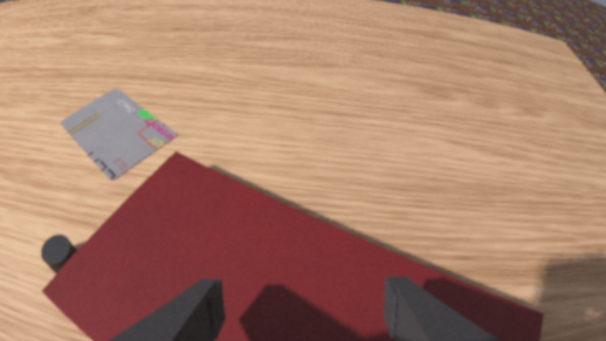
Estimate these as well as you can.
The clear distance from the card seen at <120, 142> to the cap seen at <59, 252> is 0.05 m.
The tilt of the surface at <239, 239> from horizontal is 0°.
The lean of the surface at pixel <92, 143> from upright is 90°.
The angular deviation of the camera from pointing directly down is 42°.
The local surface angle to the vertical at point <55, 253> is 89°.
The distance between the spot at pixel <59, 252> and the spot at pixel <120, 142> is 0.09 m.
